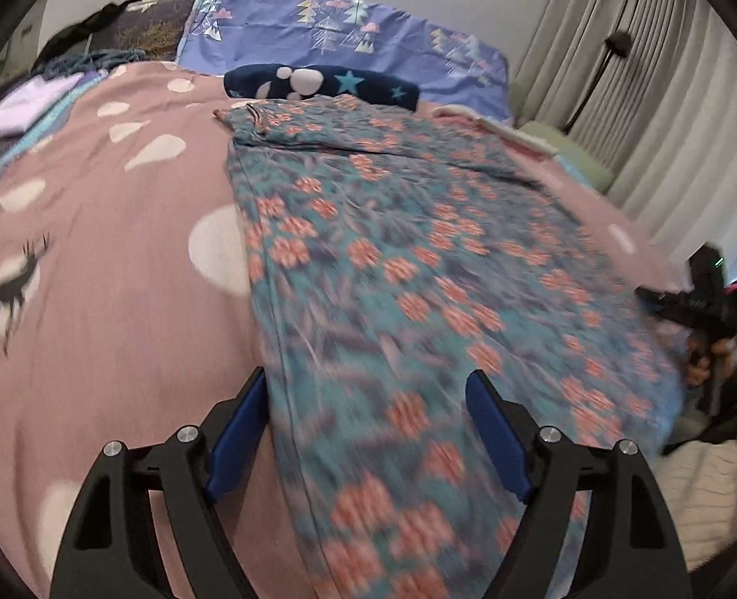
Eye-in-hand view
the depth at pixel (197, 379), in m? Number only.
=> 0.100
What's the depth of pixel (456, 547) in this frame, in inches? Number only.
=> 3.1
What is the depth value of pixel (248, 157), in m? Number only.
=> 0.205
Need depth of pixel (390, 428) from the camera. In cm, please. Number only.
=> 10.8
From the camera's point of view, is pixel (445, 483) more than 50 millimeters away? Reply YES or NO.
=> YES
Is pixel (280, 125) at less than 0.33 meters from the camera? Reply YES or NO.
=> YES
